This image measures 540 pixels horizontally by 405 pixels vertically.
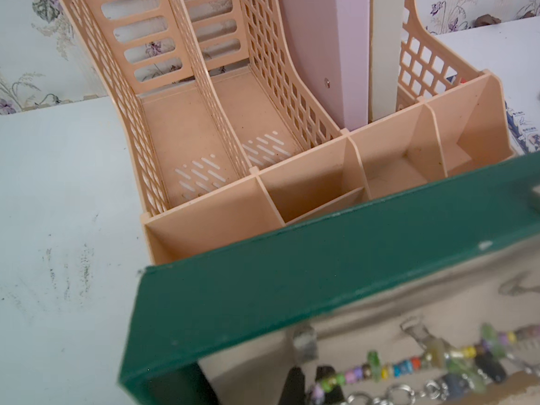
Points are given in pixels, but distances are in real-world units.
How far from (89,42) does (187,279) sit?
0.980ft

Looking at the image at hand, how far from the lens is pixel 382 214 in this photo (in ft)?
0.265

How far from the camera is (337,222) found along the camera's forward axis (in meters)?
0.083

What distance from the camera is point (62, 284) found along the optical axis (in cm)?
31.5

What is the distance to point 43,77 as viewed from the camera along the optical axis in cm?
46.9

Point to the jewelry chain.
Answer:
[453, 362]

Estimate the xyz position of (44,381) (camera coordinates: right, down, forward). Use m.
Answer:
(-0.172, 0.130, 0.270)

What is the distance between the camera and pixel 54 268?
32.6cm

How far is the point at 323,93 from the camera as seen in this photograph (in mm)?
275

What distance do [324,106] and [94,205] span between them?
10.24 inches

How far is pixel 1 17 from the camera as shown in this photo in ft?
1.364

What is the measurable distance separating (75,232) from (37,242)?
0.114 feet

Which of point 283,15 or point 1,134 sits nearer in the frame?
point 283,15

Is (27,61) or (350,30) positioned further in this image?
(27,61)

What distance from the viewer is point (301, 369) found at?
0.299 feet

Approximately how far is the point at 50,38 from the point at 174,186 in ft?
0.849

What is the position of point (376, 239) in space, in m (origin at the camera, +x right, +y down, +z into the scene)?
(0.027, 0.009, 0.075)

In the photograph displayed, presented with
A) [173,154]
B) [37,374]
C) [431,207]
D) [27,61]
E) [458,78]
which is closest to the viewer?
[431,207]
